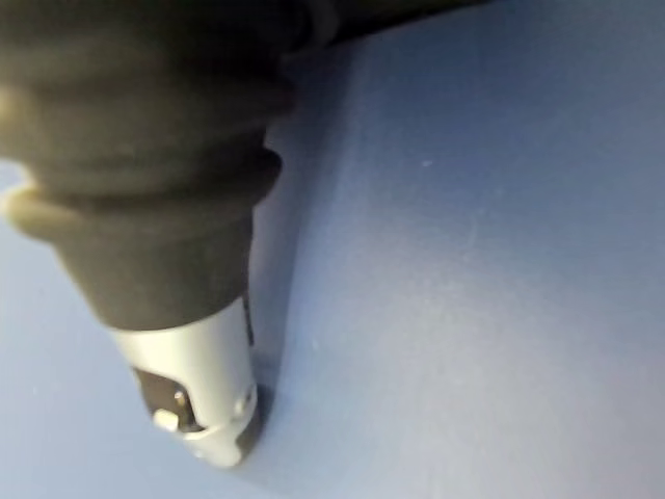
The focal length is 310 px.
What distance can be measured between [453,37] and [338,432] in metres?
0.11

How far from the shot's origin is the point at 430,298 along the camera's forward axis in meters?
0.09

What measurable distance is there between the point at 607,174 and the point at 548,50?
27mm

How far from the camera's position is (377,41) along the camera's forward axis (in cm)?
7.1

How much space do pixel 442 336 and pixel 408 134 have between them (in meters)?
0.06

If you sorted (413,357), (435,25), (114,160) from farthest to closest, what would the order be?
(413,357) → (435,25) → (114,160)

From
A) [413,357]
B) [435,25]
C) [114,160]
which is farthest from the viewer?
[413,357]

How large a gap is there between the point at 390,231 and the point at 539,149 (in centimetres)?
3.2

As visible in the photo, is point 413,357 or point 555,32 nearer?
point 555,32

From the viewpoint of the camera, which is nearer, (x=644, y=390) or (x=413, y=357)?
(x=644, y=390)

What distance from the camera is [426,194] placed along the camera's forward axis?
67 millimetres

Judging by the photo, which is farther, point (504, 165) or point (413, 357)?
point (413, 357)

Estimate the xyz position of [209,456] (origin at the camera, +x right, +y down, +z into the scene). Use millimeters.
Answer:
(-27, 47, 75)

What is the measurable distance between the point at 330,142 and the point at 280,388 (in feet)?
0.25

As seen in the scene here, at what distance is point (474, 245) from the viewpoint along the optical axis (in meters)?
0.06

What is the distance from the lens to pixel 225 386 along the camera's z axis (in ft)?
0.21

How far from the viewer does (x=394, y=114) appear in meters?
0.07

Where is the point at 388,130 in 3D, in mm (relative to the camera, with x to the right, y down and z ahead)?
(14, -28, 68)

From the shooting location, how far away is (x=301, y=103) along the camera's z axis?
0.253 feet

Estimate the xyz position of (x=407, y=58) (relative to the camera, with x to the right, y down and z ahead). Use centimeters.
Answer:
(1.8, -4.3, 6.7)

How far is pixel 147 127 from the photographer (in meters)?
0.04

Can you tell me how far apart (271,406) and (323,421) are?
0.058ft

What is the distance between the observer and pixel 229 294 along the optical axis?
6.1 centimetres
